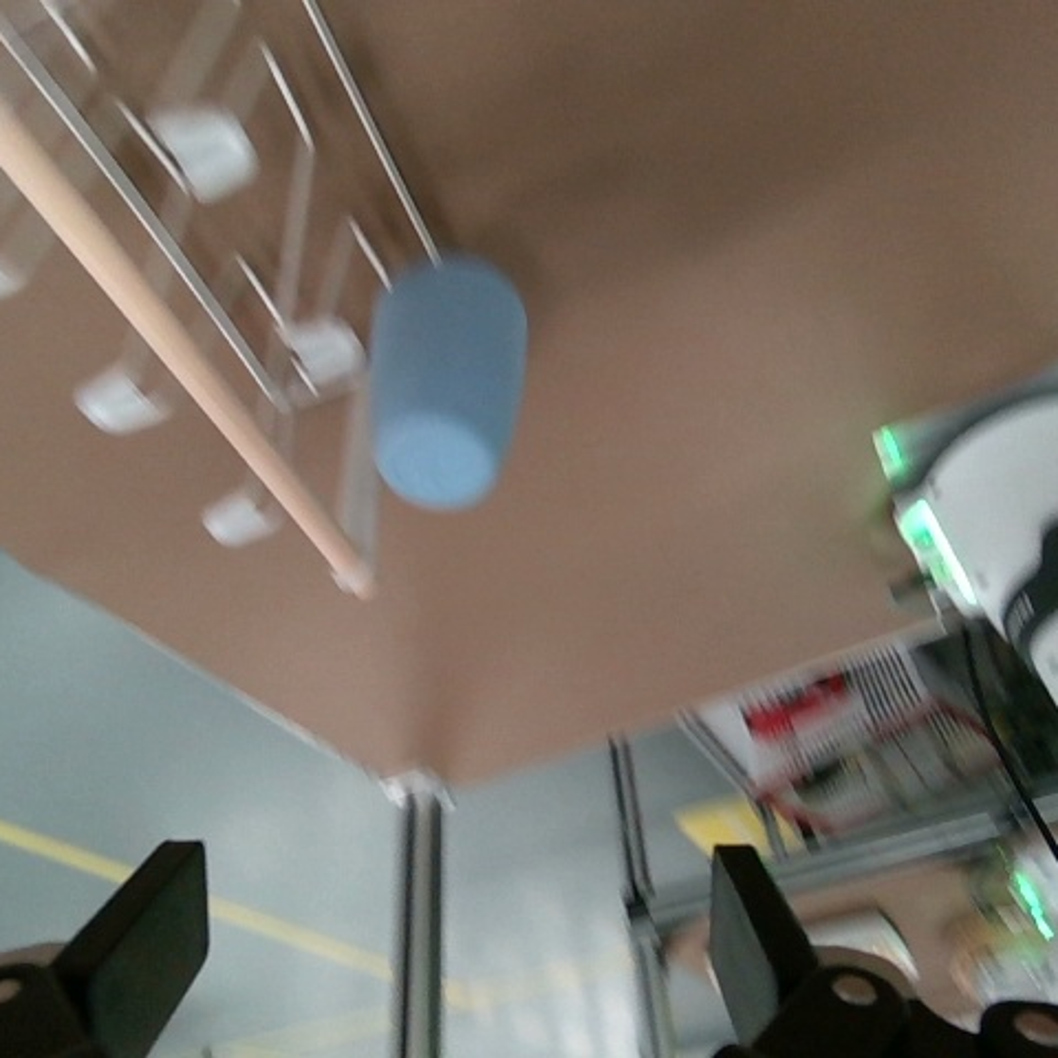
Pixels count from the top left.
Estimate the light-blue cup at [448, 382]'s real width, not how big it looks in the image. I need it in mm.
70 millimetres.

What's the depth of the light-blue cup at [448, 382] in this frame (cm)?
36.5 centimetres.

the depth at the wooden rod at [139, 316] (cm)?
20.3 centimetres.

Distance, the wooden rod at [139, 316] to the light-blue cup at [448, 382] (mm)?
174 millimetres.

